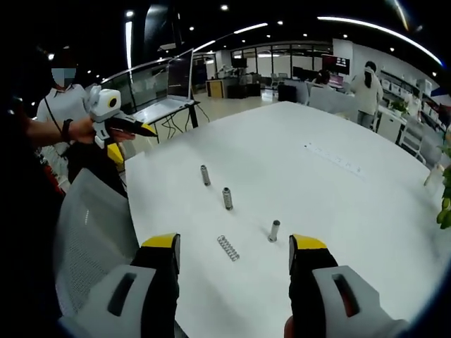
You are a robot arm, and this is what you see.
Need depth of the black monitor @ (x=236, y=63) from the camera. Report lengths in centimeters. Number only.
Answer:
403.8
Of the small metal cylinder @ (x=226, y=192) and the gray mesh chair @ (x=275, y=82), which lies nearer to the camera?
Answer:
small metal cylinder
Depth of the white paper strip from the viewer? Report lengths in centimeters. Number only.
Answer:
41.0
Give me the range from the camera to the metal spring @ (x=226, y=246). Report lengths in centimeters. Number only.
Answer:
24.8
